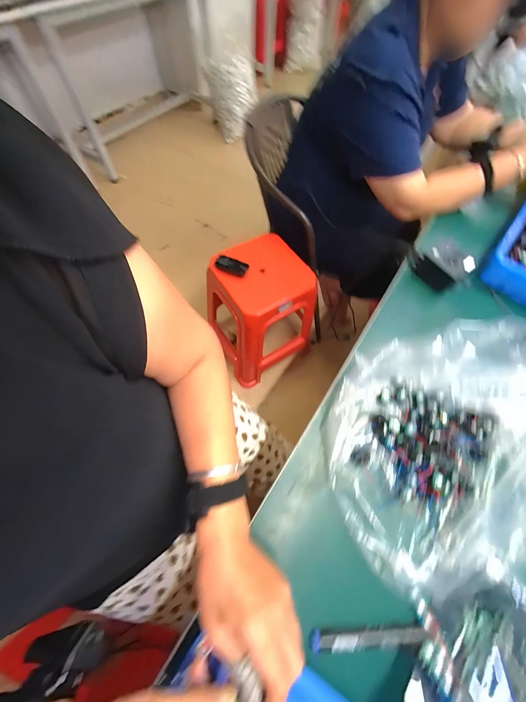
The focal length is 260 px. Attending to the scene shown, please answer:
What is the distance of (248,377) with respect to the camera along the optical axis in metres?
1.175

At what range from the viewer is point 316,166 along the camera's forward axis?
2.992 feet

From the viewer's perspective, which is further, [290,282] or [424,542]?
[290,282]

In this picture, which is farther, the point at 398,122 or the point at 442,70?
the point at 442,70

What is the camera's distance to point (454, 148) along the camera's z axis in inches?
37.16

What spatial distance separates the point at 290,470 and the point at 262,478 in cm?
25.0

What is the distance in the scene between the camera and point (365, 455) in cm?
37.6

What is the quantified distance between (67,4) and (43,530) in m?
2.219

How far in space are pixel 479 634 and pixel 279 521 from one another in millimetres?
250

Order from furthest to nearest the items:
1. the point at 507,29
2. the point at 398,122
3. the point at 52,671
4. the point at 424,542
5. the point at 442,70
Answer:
the point at 507,29
the point at 442,70
the point at 398,122
the point at 424,542
the point at 52,671

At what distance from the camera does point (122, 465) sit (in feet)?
0.880

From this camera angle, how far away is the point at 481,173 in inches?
23.04

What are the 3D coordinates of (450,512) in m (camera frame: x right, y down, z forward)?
(0.244, 0.211, 0.338)

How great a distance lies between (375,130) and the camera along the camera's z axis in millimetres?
649

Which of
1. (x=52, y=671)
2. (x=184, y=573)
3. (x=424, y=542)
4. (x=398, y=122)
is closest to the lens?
(x=52, y=671)

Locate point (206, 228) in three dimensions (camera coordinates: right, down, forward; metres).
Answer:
(-0.390, -0.848, 1.805)

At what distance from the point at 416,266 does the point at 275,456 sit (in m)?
0.517

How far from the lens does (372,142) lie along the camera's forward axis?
0.675m

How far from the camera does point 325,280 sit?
1218 mm

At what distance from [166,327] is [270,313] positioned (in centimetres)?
59.2

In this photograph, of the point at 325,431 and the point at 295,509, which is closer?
the point at 295,509

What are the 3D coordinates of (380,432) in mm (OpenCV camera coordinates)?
(175, 122, 386)

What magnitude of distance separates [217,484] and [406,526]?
0.254m
